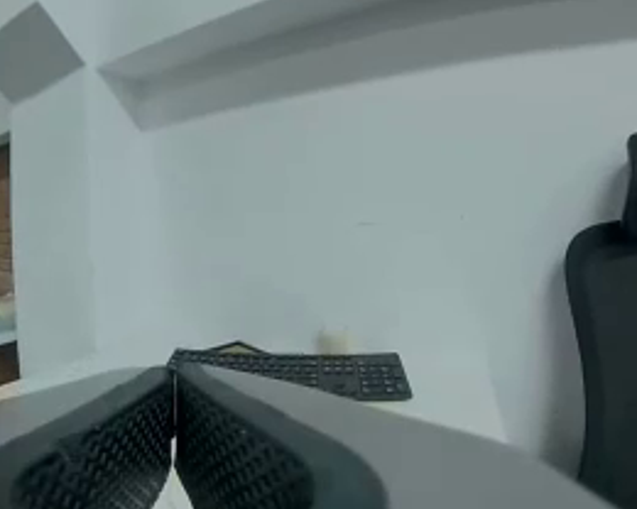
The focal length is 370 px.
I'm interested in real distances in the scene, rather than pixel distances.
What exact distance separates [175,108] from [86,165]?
28.8cm

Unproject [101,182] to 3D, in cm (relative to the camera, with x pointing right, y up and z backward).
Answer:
(-53.0, 17.1, -79.8)

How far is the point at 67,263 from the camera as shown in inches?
31.91

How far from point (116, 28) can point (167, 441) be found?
97.8 cm

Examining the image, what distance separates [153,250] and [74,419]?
972 mm

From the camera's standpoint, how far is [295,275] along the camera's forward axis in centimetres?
85.3

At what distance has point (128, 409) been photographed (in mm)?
82

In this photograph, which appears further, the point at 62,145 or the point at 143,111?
the point at 143,111

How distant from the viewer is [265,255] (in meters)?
0.867

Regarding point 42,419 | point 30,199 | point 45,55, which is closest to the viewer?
point 42,419

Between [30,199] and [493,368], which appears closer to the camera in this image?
[493,368]

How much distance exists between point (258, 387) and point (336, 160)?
735mm

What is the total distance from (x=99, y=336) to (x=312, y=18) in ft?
2.997

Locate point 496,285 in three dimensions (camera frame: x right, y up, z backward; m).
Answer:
(0.341, -0.064, -0.749)

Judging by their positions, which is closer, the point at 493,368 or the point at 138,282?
the point at 493,368

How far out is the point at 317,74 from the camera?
0.779 m

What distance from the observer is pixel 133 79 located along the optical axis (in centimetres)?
88.0

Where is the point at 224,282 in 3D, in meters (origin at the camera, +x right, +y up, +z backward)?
(-0.226, -0.074, -0.905)

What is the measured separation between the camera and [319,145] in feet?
2.628

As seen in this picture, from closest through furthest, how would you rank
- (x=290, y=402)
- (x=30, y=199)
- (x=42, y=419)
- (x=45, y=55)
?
1. (x=42, y=419)
2. (x=290, y=402)
3. (x=45, y=55)
4. (x=30, y=199)

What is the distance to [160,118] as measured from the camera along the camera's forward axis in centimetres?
89.9

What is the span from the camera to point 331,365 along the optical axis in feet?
2.389
